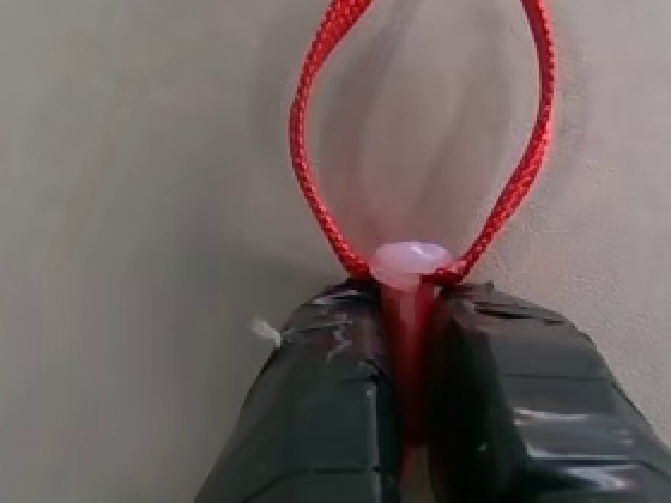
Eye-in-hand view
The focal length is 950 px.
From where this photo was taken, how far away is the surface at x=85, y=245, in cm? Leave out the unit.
11.8
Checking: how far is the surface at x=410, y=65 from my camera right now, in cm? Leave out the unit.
11.8
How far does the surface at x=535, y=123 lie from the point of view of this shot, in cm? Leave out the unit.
11.1
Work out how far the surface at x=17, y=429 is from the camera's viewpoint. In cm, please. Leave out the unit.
11.2
